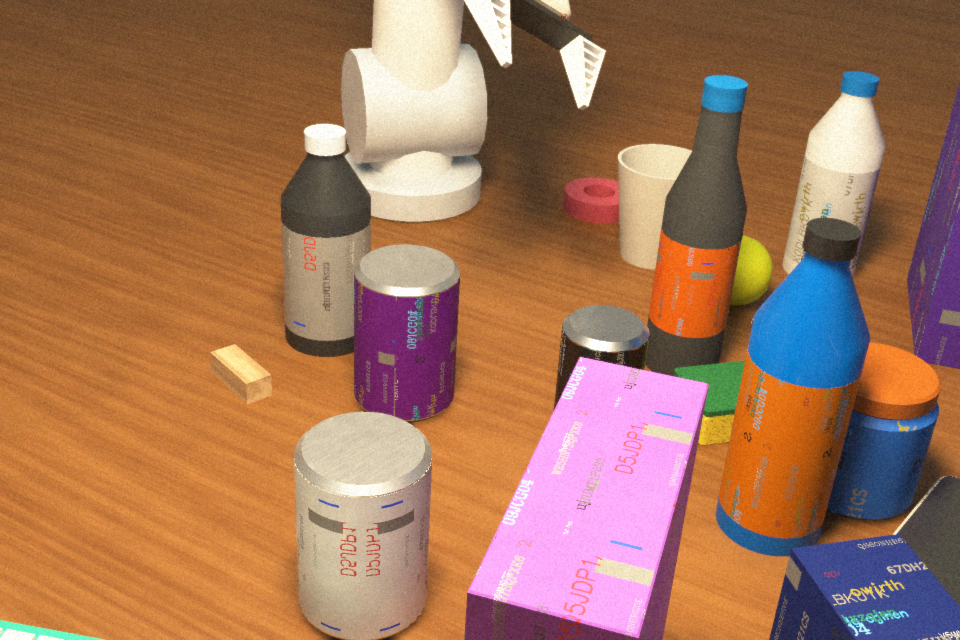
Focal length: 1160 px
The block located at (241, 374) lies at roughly 84.4 cm from the camera.
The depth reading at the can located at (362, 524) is 60.1 cm.
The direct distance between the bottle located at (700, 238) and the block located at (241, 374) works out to 34.8 cm.
